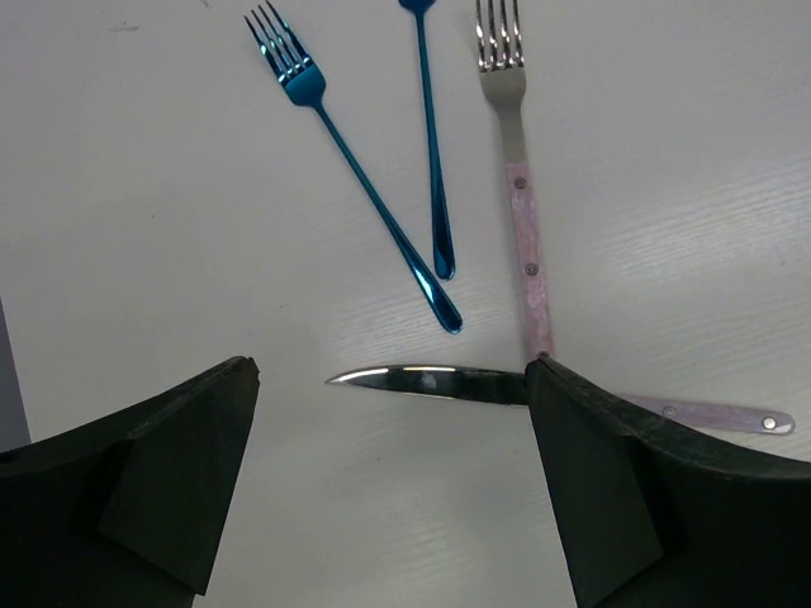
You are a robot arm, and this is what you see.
- Which side of the blue fork at <299, 76>, left or right as the camera sees it, would you poke so that it slides closer to the pink handle at <520, 183>?
- left
- Working leftmost-first in the camera view, which should be grasped before the other, the blue fork at <299, 76> or the pink handle at <520, 183>?
- the blue fork
